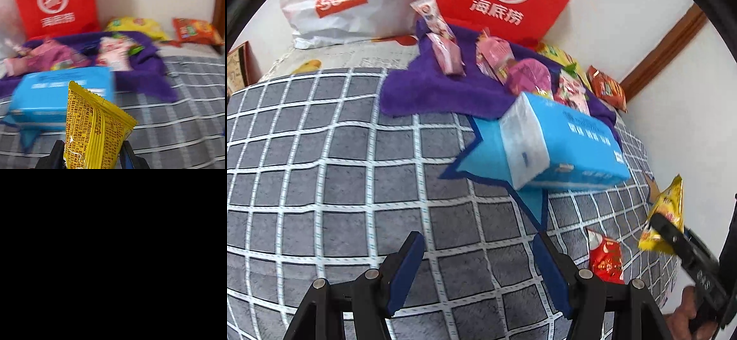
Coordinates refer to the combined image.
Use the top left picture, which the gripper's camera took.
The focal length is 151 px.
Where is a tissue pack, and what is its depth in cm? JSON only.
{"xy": [50, 96], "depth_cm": 20.0}
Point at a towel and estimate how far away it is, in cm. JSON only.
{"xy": [141, 77], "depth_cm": 24.0}
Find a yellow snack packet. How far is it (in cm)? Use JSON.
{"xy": [94, 140], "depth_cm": 8.8}
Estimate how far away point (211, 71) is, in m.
0.273
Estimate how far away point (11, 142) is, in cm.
22.5
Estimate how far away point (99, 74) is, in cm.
21.6
